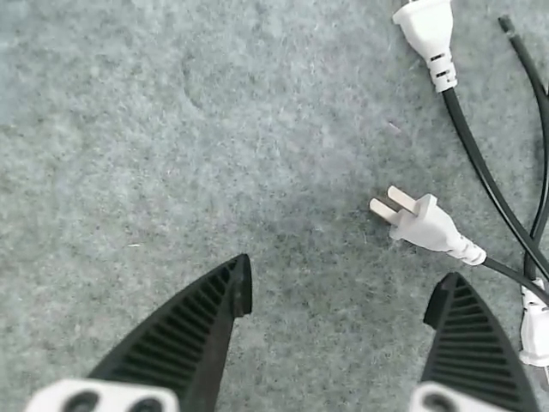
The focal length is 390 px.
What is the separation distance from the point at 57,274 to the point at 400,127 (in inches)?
6.29

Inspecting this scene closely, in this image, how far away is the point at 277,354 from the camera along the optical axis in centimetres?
17.2

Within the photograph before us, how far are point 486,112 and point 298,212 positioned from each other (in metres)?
0.103

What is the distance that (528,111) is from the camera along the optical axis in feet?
0.626

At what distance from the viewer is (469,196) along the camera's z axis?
0.186 meters

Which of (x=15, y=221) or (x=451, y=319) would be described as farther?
(x=15, y=221)

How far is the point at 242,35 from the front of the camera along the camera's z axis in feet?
0.541

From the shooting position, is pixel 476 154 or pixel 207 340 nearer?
pixel 207 340

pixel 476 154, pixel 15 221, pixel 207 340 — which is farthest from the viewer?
pixel 476 154

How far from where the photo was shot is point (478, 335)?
0.095m

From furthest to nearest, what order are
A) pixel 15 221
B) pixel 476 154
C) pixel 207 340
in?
pixel 476 154 > pixel 15 221 > pixel 207 340

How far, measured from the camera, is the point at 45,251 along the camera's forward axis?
0.513 ft

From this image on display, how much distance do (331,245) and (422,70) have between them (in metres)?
0.090

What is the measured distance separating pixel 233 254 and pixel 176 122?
61mm

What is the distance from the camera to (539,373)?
0.644ft

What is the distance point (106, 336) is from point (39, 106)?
0.096 meters

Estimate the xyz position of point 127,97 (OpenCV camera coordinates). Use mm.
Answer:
(-58, -42, 159)

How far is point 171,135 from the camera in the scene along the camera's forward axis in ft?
0.530

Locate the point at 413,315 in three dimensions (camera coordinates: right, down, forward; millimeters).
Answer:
(67, 53, 183)

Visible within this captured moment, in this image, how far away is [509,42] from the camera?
0.188 m

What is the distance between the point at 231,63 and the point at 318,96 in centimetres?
4.0

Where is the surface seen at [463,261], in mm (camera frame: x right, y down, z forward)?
(86, 26, 173)
